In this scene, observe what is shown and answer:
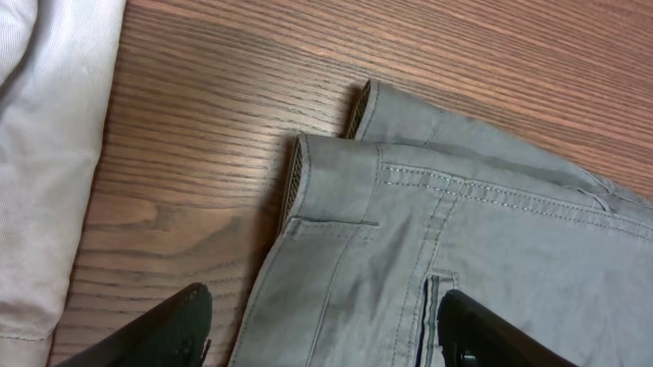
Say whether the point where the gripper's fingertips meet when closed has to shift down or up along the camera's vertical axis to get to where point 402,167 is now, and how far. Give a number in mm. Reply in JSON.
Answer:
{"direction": "up", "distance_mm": 42}

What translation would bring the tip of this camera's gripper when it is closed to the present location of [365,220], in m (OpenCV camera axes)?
(0.020, -0.015, 0.077)

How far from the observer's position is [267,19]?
0.165 meters

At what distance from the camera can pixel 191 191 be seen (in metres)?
0.163

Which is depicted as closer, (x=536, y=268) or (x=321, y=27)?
(x=321, y=27)

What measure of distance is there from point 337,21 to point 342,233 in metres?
0.111

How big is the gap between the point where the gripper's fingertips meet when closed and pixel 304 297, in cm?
8.1

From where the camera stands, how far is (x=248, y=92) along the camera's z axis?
0.544 ft

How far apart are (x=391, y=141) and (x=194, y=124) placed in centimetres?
10.0

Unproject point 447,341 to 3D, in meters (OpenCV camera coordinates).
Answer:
(0.031, 0.041, 0.087)

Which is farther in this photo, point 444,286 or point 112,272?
point 444,286

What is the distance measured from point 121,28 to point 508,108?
21.7 centimetres

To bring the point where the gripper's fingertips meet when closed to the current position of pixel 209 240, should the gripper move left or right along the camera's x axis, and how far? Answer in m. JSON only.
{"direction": "left", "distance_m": 0.059}

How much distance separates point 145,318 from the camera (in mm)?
69

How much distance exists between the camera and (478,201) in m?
0.192

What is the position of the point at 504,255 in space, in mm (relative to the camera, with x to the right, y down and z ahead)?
(111, 45, 207)

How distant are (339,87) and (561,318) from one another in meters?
0.222

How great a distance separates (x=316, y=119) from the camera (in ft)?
0.579

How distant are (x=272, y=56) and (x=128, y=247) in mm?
117

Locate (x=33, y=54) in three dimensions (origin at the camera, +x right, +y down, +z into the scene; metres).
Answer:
(-0.114, -0.050, 0.127)

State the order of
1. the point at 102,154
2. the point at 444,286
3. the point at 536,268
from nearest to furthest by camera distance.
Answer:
the point at 102,154
the point at 444,286
the point at 536,268

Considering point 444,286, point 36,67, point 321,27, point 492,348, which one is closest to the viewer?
point 492,348

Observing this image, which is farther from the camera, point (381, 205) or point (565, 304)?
point (565, 304)

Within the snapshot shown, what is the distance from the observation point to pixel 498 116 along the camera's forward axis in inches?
8.11

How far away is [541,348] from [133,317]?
17.2 cm

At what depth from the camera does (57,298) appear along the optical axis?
14.7 centimetres

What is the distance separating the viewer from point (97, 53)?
0.136 metres
